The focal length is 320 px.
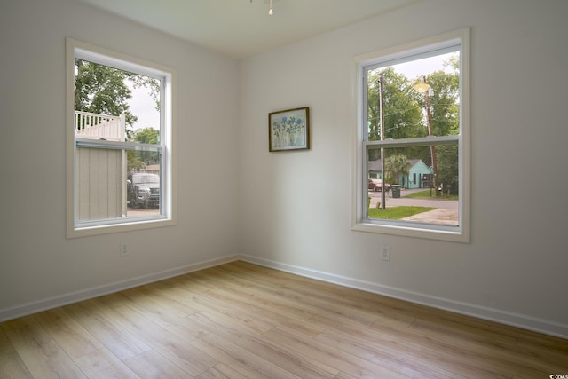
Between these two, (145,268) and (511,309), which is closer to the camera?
(511,309)

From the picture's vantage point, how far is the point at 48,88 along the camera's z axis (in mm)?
2631

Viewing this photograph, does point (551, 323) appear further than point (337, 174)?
No

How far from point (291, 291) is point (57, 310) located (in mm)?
1975

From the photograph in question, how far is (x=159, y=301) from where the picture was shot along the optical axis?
2.82m

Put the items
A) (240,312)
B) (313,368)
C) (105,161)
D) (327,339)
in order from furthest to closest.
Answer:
(105,161), (240,312), (327,339), (313,368)

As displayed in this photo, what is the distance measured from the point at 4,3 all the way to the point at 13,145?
41.5 inches

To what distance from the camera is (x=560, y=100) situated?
7.22ft

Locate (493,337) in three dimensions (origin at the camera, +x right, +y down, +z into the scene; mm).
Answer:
(1425, 1010, 2191)

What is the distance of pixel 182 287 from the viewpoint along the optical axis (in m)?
3.19

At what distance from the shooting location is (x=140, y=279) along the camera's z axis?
3250mm

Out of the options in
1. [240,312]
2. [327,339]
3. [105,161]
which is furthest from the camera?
[105,161]

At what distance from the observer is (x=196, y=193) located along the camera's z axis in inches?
148

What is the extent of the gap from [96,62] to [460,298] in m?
3.82

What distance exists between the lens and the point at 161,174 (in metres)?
3.55

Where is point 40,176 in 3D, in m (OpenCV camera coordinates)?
(-1.97, -0.11, 2.60)

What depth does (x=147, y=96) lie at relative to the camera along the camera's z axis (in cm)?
342

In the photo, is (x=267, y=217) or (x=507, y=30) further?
(x=267, y=217)

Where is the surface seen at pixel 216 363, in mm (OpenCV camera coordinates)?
(-394, 1023, 1891)

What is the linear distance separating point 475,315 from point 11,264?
11.9ft

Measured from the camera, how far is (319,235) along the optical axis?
136 inches

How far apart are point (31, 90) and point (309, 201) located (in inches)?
104

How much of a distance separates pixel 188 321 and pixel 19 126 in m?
1.99
